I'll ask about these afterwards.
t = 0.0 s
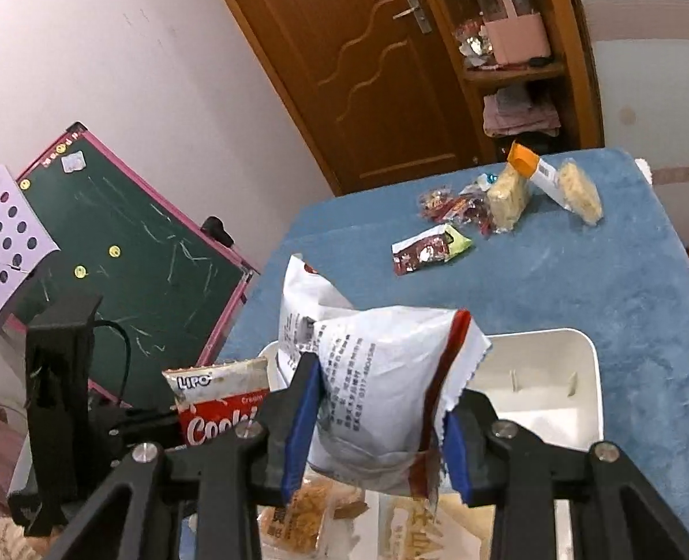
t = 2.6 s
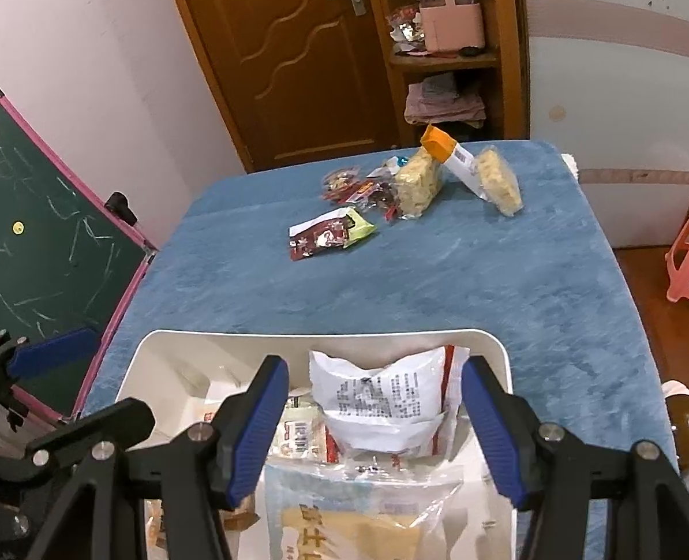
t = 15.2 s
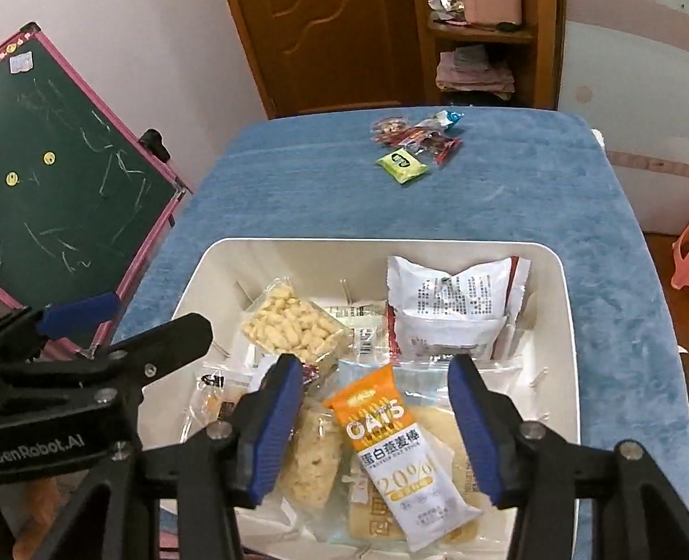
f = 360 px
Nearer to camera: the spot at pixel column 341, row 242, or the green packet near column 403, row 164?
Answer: the spot at pixel column 341, row 242
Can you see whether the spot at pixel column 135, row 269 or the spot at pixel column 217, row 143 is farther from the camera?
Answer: the spot at pixel column 217, row 143
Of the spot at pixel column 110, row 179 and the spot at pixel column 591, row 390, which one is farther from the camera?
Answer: the spot at pixel column 110, row 179
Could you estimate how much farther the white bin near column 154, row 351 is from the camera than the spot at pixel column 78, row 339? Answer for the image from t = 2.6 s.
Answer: approx. 6.3 inches
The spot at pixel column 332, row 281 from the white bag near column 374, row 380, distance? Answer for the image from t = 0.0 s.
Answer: approx. 17.4 inches
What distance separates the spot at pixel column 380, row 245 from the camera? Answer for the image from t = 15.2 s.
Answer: approx. 11.2 inches
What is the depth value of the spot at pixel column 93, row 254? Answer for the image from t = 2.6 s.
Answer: approx. 27.2 inches
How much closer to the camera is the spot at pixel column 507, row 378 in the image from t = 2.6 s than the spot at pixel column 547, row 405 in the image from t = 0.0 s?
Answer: 2.9 inches
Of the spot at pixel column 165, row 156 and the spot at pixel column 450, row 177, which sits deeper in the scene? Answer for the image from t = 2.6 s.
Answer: the spot at pixel column 165, row 156
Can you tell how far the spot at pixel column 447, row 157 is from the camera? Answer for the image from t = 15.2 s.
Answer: approx. 18.3 inches
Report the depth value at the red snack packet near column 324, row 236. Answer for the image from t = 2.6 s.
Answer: approx. 17.0 inches
